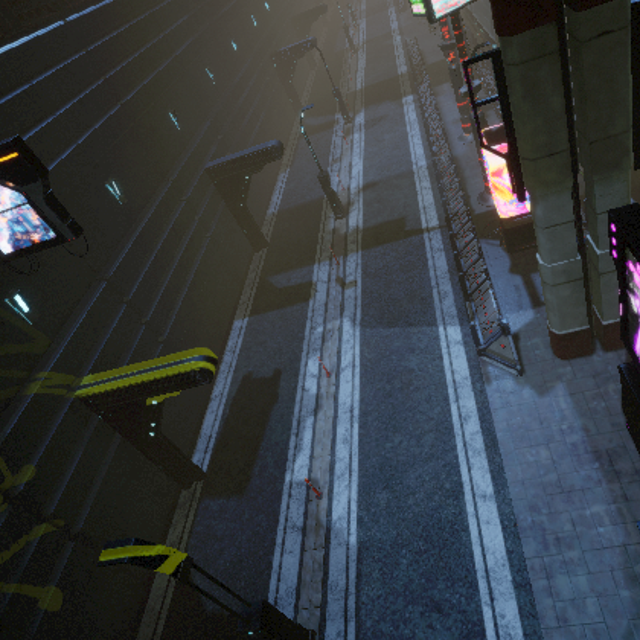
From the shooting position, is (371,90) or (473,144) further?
(371,90)

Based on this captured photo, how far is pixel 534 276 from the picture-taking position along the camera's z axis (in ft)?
52.5

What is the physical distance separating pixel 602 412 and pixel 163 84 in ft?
65.1

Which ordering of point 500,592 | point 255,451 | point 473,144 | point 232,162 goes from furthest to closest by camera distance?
point 473,144, point 232,162, point 255,451, point 500,592

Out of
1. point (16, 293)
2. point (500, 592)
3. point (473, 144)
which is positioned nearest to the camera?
point (500, 592)

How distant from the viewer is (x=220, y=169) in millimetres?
21514

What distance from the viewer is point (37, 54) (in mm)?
13954

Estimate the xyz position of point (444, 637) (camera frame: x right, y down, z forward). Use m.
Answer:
(2.60, 6.39, 10.60)

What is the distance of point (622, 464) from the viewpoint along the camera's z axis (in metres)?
11.1

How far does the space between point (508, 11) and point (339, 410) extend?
11.8 meters

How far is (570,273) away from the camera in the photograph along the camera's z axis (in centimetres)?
1125

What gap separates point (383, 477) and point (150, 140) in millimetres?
14637

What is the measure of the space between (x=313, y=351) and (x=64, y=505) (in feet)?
28.0

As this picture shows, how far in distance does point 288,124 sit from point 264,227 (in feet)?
44.6

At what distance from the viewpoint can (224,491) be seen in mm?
15447

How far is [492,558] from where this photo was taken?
11.1m

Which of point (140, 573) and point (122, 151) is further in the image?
point (122, 151)

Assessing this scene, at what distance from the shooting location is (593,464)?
11.4 m

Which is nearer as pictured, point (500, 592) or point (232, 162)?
point (500, 592)

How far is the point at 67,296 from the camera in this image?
1371 centimetres

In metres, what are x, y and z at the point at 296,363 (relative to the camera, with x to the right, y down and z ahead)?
(-0.76, 1.45, 17.92)

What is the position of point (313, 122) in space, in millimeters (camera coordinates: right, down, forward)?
(-441, -14754, 34913)

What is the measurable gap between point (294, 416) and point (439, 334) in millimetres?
5401
